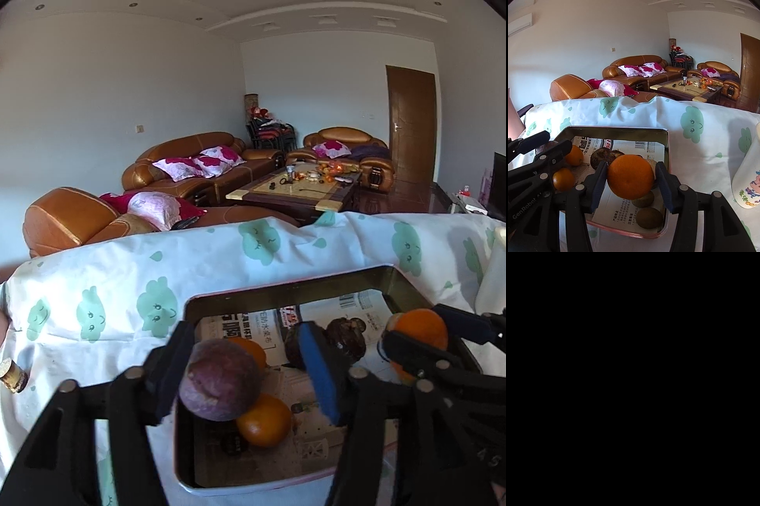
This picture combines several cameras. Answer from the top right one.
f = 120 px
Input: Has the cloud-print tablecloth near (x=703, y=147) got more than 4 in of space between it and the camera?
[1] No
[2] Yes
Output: [2]
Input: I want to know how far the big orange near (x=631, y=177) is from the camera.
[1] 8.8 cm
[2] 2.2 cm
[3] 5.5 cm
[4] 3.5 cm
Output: [1]
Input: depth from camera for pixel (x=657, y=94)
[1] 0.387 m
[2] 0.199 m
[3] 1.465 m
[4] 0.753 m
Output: [3]
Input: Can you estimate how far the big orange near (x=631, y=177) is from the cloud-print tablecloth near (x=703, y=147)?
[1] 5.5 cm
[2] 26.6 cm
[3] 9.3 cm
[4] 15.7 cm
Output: [4]
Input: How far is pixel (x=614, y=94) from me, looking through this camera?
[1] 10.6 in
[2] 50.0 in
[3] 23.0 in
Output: [2]
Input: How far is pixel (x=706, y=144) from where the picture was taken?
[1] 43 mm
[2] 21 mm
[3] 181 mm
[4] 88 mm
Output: [3]
